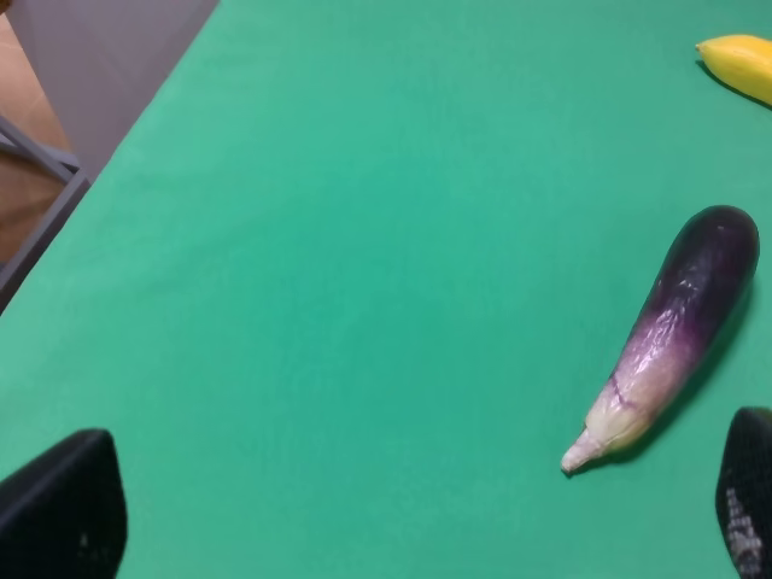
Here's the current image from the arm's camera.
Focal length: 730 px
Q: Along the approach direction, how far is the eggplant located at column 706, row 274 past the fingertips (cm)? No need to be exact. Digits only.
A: 23
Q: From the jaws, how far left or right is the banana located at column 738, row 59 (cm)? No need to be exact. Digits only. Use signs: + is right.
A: +22
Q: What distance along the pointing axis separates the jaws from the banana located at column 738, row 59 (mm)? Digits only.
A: 386
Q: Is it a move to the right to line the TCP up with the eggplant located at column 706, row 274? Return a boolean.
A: True
